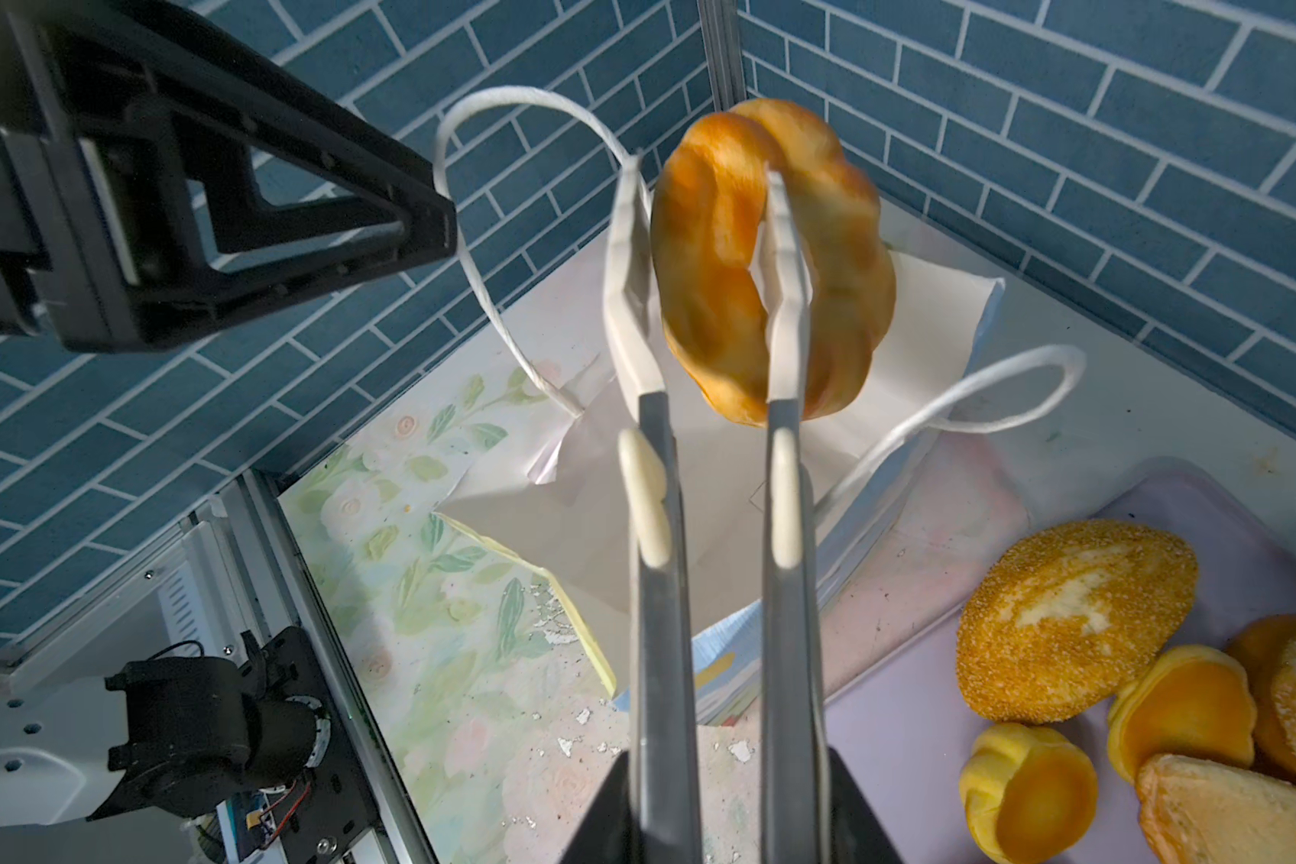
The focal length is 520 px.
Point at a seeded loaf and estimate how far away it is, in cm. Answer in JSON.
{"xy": [1073, 612], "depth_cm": 32.9}
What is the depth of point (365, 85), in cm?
46.3
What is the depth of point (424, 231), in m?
0.154
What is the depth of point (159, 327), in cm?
12.1
